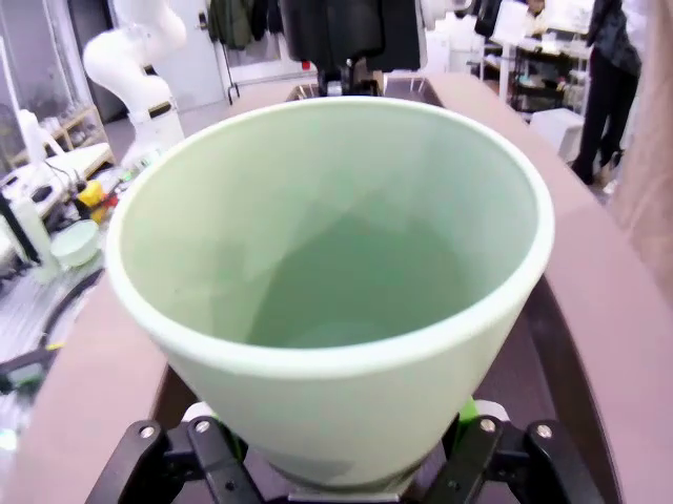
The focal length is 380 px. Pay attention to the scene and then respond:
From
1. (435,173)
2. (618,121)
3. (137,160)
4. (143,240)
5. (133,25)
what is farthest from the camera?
(618,121)

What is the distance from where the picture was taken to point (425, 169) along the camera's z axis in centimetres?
10.7

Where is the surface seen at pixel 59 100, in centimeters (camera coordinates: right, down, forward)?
(-260.8, -148.3, 262.5)

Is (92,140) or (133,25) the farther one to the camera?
(92,140)

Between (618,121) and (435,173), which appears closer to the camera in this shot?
(435,173)

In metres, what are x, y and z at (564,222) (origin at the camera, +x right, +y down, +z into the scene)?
(0.242, -0.041, 0.364)

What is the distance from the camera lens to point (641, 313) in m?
0.261

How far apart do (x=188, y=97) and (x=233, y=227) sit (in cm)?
455.8

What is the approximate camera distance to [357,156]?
4.54 inches

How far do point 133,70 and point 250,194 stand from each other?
794mm

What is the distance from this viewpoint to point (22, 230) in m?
0.504

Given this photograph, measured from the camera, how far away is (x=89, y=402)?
25.5 centimetres

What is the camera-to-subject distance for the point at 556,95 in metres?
2.317

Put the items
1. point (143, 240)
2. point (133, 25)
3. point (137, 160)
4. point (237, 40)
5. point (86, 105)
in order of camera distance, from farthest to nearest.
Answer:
point (237, 40) → point (86, 105) → point (137, 160) → point (133, 25) → point (143, 240)

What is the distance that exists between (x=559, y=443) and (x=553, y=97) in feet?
9.801

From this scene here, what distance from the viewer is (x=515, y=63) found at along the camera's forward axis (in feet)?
7.783

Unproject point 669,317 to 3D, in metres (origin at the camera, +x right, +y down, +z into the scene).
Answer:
(0.297, 0.052, 0.250)

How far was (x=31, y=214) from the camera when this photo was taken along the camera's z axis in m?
0.552

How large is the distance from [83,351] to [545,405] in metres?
0.390

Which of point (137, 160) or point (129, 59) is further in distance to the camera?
point (137, 160)

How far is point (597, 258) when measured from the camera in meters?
0.317

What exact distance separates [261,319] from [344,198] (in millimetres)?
52

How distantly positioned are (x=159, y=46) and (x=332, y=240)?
858 mm
